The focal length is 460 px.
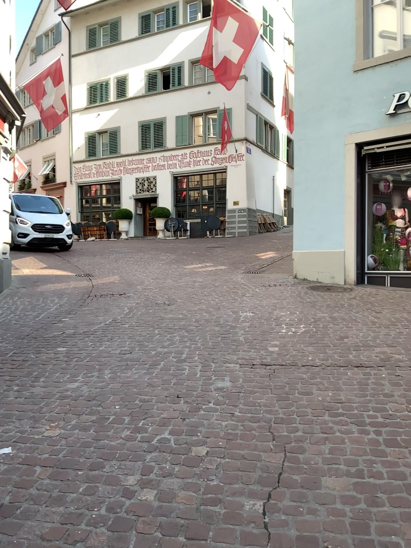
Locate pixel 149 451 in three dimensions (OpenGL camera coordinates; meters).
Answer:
(-0.31, -0.99, -2.53)

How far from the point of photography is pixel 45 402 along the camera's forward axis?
325cm

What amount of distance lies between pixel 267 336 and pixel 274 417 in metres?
1.81

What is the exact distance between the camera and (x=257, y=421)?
111 inches

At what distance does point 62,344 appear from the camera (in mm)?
4688

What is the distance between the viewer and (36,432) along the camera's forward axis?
2811 millimetres

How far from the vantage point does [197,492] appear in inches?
85.0

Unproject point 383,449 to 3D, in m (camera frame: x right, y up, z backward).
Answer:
(0.95, -0.95, -2.44)

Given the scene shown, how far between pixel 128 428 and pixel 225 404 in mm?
669

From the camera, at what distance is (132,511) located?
80.5 inches

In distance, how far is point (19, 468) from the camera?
244cm

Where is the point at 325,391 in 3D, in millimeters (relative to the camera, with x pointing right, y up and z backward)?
(834, -836, -3195)

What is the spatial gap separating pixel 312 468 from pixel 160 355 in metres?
2.15

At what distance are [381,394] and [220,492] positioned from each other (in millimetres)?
1498

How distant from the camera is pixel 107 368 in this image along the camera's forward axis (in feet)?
12.9

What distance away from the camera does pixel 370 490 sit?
2123 millimetres
